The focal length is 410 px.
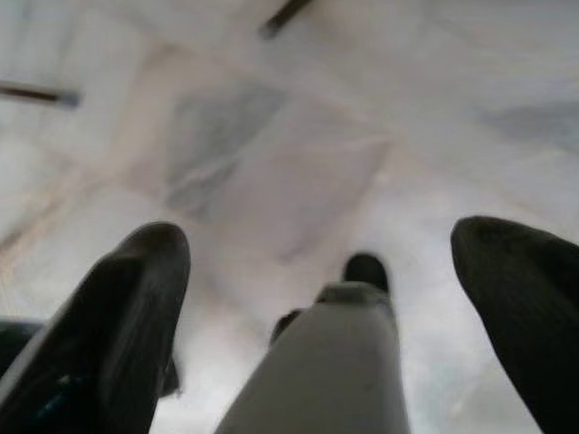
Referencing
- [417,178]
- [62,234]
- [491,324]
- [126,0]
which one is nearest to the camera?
[491,324]

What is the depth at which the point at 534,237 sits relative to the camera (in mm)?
79

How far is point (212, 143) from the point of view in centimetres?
66.9

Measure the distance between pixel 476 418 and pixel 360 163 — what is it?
1.301 feet

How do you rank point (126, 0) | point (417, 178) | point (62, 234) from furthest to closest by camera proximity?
point (126, 0)
point (62, 234)
point (417, 178)

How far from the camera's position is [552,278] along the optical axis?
70 millimetres

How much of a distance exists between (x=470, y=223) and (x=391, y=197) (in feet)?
1.691

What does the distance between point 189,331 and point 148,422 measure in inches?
23.47

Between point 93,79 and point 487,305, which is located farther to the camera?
point 93,79

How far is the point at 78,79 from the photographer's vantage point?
2.673ft

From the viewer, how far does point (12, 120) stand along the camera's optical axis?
0.817m

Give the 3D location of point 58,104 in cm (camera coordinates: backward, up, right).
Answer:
(-80.9, 22.9, -47.1)

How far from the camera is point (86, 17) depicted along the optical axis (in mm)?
834

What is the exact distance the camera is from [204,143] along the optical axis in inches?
26.51

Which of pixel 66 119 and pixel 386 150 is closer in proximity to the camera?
pixel 386 150

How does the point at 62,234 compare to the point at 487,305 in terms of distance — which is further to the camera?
the point at 62,234

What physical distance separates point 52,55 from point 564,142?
0.951 metres

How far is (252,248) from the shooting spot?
635 mm

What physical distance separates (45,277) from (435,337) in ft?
2.177

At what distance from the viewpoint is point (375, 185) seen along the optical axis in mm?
608

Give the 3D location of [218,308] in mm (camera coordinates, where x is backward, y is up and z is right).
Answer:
(-639, -146, -112)

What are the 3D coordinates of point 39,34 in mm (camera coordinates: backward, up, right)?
(-839, 387, -530)

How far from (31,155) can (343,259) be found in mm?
647
